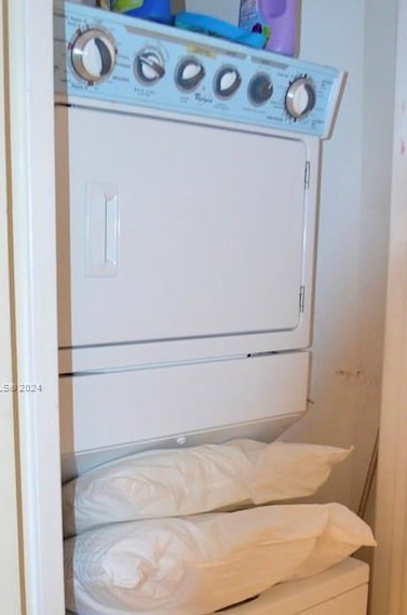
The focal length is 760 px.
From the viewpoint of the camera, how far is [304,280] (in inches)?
63.0

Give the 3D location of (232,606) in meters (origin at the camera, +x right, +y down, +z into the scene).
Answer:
(0.05, 0.54, 1.34)

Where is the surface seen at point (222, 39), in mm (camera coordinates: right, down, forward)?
(35, -462, 1384)

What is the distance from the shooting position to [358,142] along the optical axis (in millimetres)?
1847

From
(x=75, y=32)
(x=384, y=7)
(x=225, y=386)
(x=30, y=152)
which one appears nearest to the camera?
(x=30, y=152)

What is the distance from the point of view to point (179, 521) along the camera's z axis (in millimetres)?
1340

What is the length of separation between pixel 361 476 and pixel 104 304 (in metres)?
0.97

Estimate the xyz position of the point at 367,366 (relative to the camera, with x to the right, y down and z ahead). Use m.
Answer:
(0.41, 0.15, 1.89)

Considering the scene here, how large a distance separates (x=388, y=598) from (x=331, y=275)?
2.51 ft

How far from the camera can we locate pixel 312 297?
1.62m

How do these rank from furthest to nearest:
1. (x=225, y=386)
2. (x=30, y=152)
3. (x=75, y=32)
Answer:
(x=225, y=386), (x=75, y=32), (x=30, y=152)

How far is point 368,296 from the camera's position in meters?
1.86

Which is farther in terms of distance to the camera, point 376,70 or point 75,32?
point 376,70

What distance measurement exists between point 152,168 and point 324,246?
25.7 inches

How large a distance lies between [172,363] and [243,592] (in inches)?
17.0

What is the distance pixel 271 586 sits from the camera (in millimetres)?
1388

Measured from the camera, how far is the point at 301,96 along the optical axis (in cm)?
152

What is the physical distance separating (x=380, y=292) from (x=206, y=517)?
746 mm

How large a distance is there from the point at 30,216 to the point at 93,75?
0.32 m

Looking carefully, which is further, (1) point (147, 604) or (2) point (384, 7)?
(2) point (384, 7)

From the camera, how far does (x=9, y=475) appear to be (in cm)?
102

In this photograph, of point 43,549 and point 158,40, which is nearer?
point 43,549

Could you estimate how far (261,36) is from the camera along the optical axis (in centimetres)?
147
